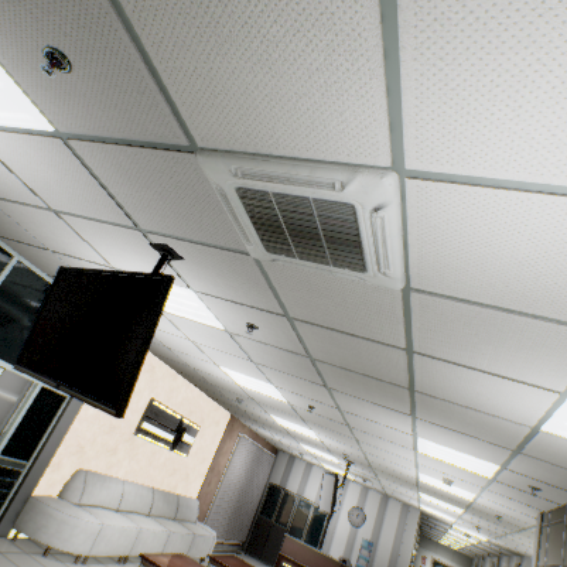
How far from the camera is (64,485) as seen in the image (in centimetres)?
751

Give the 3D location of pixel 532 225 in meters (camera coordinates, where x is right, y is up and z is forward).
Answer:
(0.98, 0.24, 1.83)

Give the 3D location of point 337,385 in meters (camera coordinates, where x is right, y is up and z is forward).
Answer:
(0.59, -1.13, 5.32)

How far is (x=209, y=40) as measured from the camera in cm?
155

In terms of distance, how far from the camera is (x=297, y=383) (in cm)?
609

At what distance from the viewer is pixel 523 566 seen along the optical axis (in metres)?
14.3

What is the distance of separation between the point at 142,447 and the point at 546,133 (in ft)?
31.2

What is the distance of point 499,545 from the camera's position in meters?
14.8

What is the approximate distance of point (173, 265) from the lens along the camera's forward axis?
385 centimetres

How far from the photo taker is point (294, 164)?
1997 mm

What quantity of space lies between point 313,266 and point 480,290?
0.91 meters

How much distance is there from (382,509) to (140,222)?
49.7 ft

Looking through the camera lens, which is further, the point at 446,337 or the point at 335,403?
the point at 335,403

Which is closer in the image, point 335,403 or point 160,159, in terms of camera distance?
point 160,159

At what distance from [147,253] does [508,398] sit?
3.08 meters

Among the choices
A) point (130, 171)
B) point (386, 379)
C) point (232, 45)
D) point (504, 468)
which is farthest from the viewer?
point (504, 468)

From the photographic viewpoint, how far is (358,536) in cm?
1547

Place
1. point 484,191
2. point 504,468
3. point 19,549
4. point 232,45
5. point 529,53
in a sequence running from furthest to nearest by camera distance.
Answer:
point 19,549, point 504,468, point 484,191, point 232,45, point 529,53

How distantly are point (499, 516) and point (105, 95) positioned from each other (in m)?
10.3

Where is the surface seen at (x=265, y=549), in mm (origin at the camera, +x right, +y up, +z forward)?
(-650, -8419, 15396)

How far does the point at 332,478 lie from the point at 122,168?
9.73 metres

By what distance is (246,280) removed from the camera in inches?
139

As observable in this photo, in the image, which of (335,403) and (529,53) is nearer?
(529,53)
